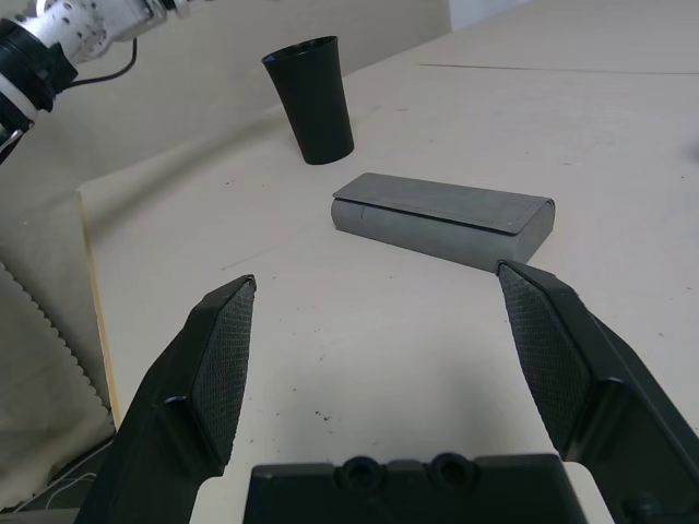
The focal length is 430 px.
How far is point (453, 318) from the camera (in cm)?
22.8
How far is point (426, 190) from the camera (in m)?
0.281
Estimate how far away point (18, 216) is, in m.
0.798
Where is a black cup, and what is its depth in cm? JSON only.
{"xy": [304, 70], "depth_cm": 37.7}
